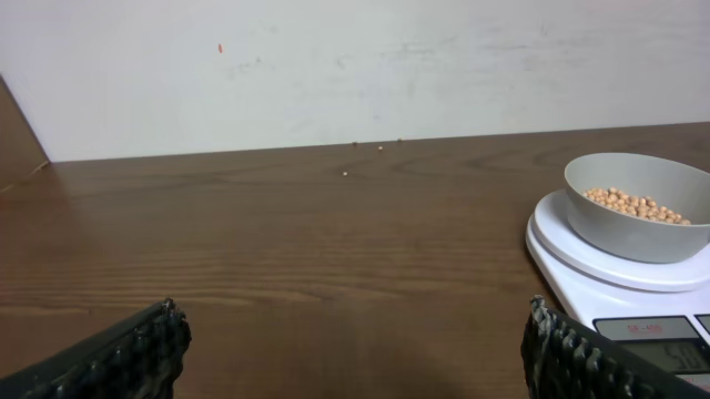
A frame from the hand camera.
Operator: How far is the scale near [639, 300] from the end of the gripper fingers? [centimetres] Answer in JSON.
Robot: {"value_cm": 27.5}
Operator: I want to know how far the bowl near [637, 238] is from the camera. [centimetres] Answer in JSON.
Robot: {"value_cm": 26.1}
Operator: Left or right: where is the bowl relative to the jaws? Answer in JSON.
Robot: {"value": "right"}
